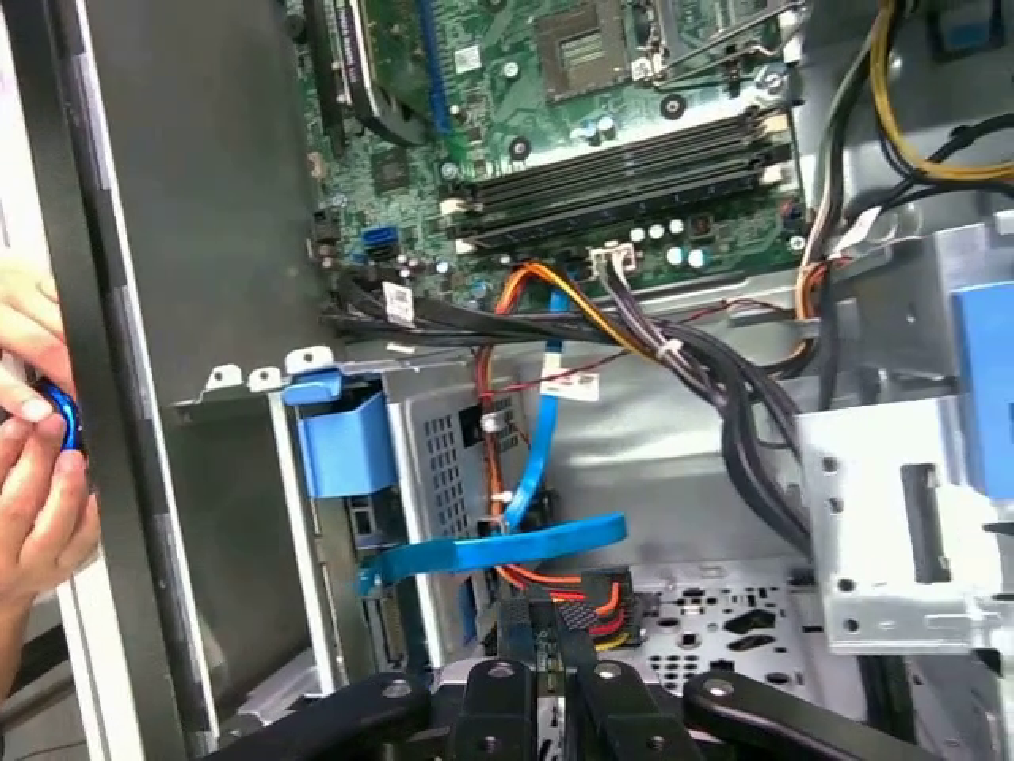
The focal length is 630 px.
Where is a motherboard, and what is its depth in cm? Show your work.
Pixel: (487, 135)
Edges: (309, 153), (794, 153)
Size in pixels = 794 − 309 = 485 px
Real size ≈ 24.5 cm
Depth = focal length × real size / size in pixels = 630 × 24.5 / 485 = 31.8 cm
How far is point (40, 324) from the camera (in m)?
0.399
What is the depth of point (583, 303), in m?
0.258
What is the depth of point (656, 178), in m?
0.289
